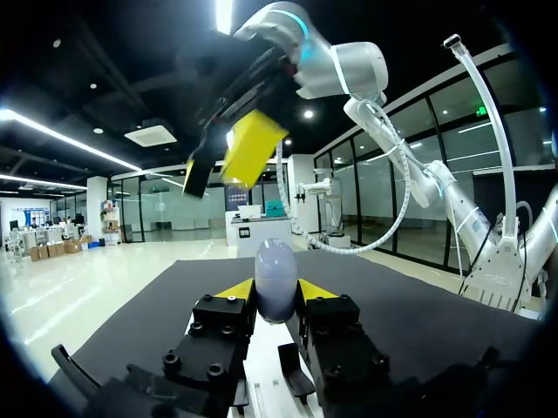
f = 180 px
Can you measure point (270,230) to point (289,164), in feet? 8.8
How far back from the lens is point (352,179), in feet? 11.9
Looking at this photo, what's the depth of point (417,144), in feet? 6.7
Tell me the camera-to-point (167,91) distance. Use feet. 6.0
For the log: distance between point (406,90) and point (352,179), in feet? 7.1
